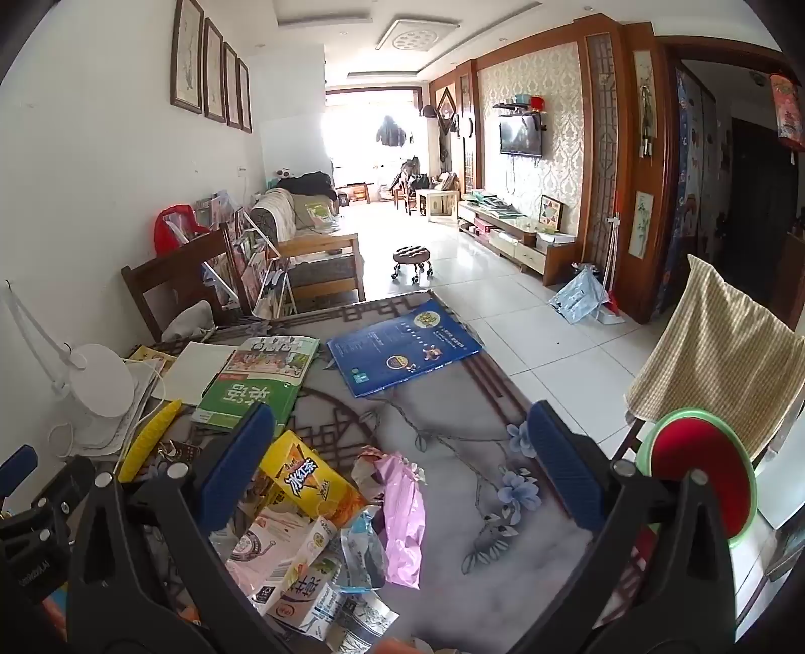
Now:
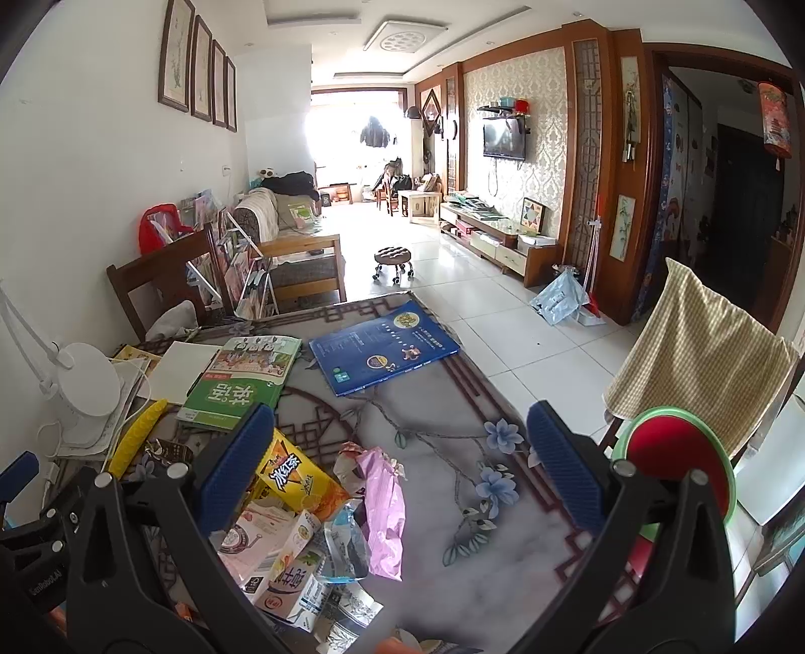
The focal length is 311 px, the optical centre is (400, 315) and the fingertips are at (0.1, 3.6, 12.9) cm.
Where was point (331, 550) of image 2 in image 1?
[347, 559]
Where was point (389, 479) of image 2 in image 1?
[409, 485]
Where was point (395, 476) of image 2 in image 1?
[416, 482]
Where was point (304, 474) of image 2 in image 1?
[320, 479]
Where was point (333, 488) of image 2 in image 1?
[351, 493]
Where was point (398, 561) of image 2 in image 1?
[416, 569]
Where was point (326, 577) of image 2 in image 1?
[341, 586]
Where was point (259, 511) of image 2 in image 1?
[273, 517]
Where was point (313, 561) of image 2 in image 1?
[328, 569]
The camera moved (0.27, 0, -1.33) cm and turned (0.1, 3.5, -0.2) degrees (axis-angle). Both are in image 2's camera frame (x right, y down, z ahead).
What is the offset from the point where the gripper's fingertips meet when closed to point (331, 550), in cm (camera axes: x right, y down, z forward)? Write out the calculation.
Match in image 1: (347, 559)
Lens distortion: too large to triangulate
Depth ≈ 21.2 cm
Right of the camera ≈ -6.2 cm
Down from the camera ≈ 20.9 cm
Offset = (right, down, depth) − fingertips = (-6.2, 20.9, 21.2) − (0.1, 3.6, 12.9) = (-6.3, 17.3, 8.3) cm
Between the fingers? no
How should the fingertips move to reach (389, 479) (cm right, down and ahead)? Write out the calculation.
Match in image 1: (409, 485)
Lens distortion: too large to triangulate
Depth ≈ 26.4 cm
Right of the camera ≈ -1.0 cm
Down from the camera ≈ 15.4 cm
Offset = (right, down, depth) − fingertips = (-1.0, 15.4, 26.4) − (0.1, 3.6, 12.9) = (-1.1, 11.8, 13.5) cm
Between the fingers? no
